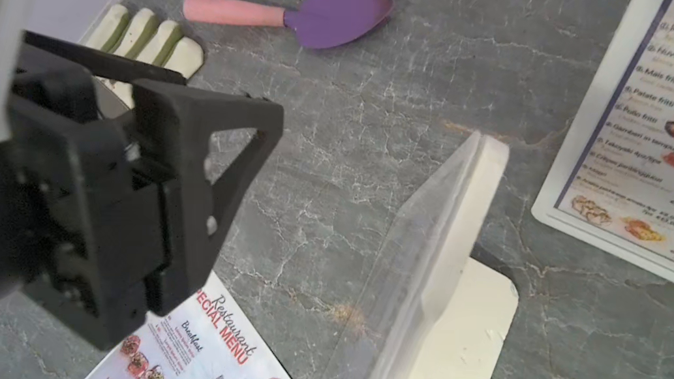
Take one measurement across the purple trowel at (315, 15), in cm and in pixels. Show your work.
True size ≈ 17.1 cm
Endpoints: (224, 24), (391, 9)
Size in pixels = √((391 − 224)² + (24 − 9)²) = 168 px
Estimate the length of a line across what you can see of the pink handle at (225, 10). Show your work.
True size ≈ 10.4 cm
Endpoints: (183, 6), (284, 16)
Size in pixels = √((284 − 183)² + (16 − 6)²) = 101 px
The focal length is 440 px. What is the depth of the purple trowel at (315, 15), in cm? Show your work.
Distance from the camera = focal length × true size ÷ size in pixels = 440 × 17.1 ÷ 168 = 44.8 cm
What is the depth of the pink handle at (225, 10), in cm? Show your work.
Distance from the camera = focal length × true size ÷ size in pixels = 440 × 10.4 ÷ 101 = 45.3 cm
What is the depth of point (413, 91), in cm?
39.2
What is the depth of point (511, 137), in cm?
36.0
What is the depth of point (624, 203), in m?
0.272
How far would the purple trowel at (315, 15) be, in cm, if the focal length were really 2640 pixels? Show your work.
Distance from the camera = focal length × true size ÷ size in pixels = 2640 × 17.1 ÷ 168 = 268.7 cm
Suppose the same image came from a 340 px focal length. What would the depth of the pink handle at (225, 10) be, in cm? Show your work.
Distance from the camera = focal length × true size ÷ size in pixels = 340 × 10.4 ÷ 101 = 35.0 cm
